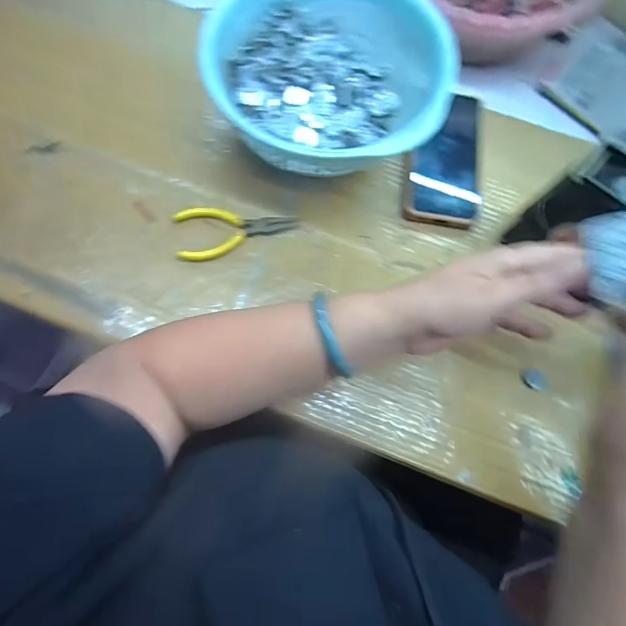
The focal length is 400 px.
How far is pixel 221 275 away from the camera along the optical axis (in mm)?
393

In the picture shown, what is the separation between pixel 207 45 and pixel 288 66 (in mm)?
83

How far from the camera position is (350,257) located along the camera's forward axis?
0.420 m

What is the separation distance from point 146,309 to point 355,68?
0.331 meters

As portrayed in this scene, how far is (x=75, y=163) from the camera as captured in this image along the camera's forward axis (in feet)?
1.355

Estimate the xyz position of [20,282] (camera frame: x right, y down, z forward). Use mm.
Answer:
(-285, -29, 352)

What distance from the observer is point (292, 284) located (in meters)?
0.400

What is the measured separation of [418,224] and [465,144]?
0.109 metres

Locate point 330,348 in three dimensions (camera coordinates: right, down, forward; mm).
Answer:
(10, 27, 291)

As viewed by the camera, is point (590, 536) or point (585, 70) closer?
point (590, 536)

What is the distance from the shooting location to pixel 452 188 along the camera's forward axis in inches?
17.53

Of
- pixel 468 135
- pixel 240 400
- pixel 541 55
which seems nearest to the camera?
pixel 240 400

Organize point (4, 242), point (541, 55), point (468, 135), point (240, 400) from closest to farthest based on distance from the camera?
1. point (240, 400)
2. point (4, 242)
3. point (468, 135)
4. point (541, 55)

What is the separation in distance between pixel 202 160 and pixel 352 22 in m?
0.217

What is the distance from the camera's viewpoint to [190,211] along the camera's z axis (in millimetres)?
406

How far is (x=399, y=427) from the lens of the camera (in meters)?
0.371

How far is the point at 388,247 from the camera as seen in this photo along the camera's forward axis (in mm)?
426

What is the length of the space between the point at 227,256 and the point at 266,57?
0.650 ft

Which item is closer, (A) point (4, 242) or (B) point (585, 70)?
(A) point (4, 242)

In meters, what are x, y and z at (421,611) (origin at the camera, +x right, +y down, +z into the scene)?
(0.054, 0.155, 0.203)

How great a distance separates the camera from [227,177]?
0.429 meters

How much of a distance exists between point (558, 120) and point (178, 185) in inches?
17.96
